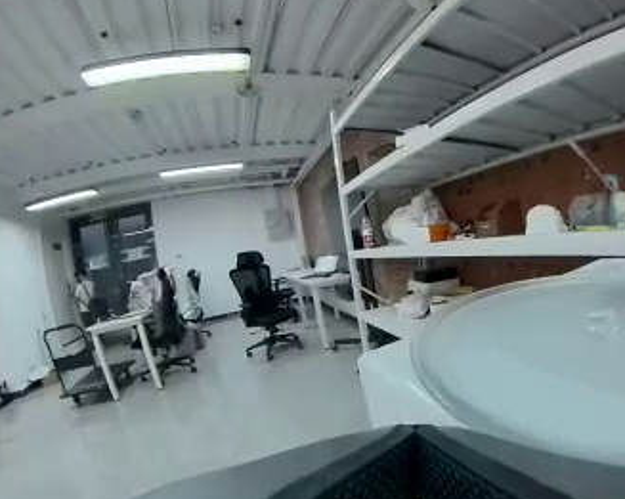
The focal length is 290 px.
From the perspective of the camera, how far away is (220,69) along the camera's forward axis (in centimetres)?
209.7

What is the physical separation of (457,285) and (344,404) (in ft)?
3.784

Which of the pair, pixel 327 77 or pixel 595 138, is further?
pixel 327 77

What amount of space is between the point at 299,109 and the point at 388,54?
1.596 m

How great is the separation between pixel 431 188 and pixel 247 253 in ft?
7.701

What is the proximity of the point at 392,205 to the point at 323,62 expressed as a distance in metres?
1.603

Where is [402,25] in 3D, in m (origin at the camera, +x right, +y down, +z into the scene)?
(0.618, -1.949, 2.125)

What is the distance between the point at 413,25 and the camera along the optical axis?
1.987m

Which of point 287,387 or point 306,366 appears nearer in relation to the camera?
point 287,387

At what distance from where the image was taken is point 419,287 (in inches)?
67.49

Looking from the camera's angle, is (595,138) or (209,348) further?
(209,348)

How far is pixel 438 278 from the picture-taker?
5.355 feet

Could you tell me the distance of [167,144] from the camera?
4.166m

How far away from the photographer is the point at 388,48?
237.1cm

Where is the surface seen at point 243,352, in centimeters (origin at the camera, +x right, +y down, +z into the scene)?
(-88.7, 123.7, 354.2)

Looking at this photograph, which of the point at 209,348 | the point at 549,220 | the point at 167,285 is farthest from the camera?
the point at 209,348

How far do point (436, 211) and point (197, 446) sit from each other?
7.180ft

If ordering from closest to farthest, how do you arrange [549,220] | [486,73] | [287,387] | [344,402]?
[549,220] < [486,73] < [344,402] < [287,387]

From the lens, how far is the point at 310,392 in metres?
2.172

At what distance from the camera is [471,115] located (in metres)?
0.748

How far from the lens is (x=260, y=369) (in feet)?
9.437

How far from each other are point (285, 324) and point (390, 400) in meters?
4.490

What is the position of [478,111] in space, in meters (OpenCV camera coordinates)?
(0.450, -0.421, 0.713)
